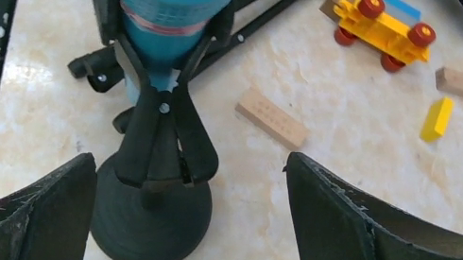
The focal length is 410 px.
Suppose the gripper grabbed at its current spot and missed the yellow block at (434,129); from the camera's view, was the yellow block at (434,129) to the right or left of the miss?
right
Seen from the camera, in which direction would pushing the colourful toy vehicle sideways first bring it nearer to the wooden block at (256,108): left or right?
left
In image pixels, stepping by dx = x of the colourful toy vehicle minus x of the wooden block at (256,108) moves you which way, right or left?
right
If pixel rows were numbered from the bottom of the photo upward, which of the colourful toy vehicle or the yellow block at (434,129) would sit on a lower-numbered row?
the yellow block
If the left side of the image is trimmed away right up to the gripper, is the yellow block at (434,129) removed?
no
